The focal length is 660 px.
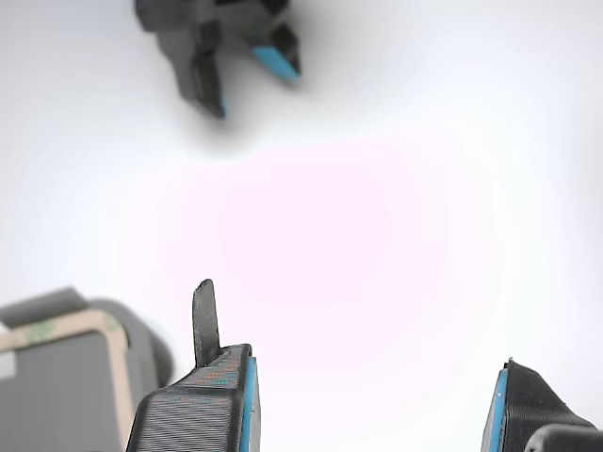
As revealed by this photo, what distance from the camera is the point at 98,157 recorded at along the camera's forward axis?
1.486 feet

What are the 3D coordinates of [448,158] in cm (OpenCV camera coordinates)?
(8.9, -5.4, 41.3)

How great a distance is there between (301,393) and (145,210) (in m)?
0.17

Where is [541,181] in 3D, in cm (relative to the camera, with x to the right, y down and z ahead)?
(14.9, -3.9, 39.7)

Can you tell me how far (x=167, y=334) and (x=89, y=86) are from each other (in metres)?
0.23

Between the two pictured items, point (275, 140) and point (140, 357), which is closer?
point (140, 357)

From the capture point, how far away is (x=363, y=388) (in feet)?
1.17

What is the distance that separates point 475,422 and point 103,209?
0.926 ft

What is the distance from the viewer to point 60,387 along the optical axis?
0.32 metres

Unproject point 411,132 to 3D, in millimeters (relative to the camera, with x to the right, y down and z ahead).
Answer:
(66, -72, 425)

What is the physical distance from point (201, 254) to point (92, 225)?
87 mm

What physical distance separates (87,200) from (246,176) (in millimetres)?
118

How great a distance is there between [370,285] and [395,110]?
12.8 cm

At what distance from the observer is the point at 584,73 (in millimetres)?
429

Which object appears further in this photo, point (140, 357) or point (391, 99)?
point (391, 99)

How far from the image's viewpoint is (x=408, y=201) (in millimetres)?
404

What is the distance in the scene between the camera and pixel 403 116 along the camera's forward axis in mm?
431

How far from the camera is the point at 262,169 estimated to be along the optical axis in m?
0.43

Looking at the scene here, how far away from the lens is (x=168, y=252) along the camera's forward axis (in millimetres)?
410

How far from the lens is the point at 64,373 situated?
32.2 centimetres
